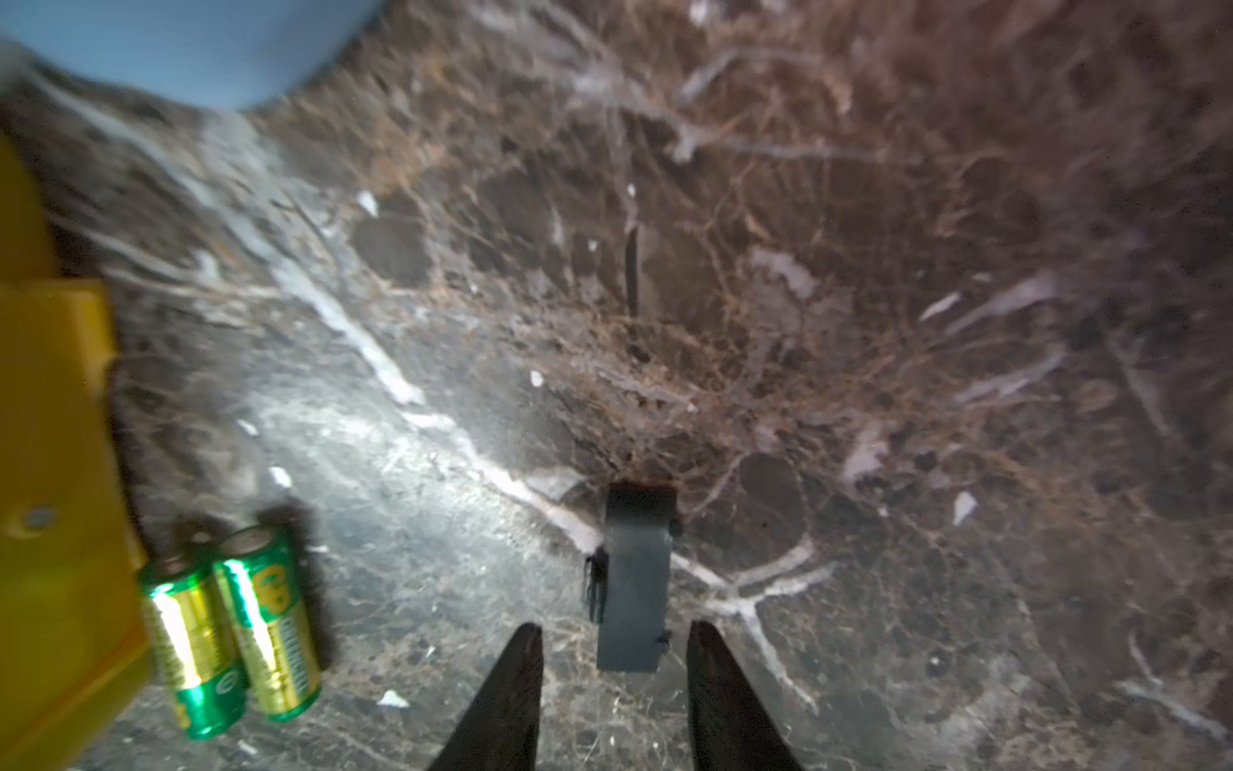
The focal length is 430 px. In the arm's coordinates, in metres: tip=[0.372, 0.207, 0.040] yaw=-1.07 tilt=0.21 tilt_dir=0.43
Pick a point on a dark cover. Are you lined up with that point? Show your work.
Dark cover: pixel (634, 567)
Where the gripper would land: (612, 586)
Offset right in the image ≈ 0.006 m
Offset up in the image ≈ 0.006 m
Image right, in the arm's axes = (cos(yaw), sin(yaw)) = (cos(-1.07), sin(-1.07)) = (0.480, -0.877)
Image up, in the arm's axes = (-sin(yaw), cos(yaw)) = (0.877, 0.480)
Move = offset right * image right + offset up * image up = 0.006 * (0.480, -0.877) + 0.006 * (0.877, 0.480) = (0.008, -0.002) m
New position = tip + move = (0.372, 0.207) + (0.008, -0.002) = (0.380, 0.205) m
Distance to move = sqrt(0.008^2 + (-0.002)^2) = 0.008 m
Lined up (within 0.02 m)? 0.008 < 0.02, so yes
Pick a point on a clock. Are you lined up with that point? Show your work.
Clock: pixel (187, 46)
Where the gripper would land: (612, 586)
Offset right in the image ≈ -0.056 m
Offset up in the image ≈ 0.099 m
Image right, in the arm's axes = (cos(yaw), sin(yaw)) = (cos(-1.07), sin(-1.07)) = (0.480, -0.877)
Image up, in the arm's axes = (-sin(yaw), cos(yaw)) = (0.877, 0.480)
Move = offset right * image right + offset up * image up = -0.056 * (0.480, -0.877) + 0.099 * (0.877, 0.480) = (0.060, 0.097) m
New position = tip + move = (0.372, 0.207) + (0.060, 0.097) = (0.432, 0.304) m
Distance to move = sqrt(0.060^2 + 0.097^2) = 0.114 m
Lined up (within 0.02 m)? 0.114 >= 0.02, so no
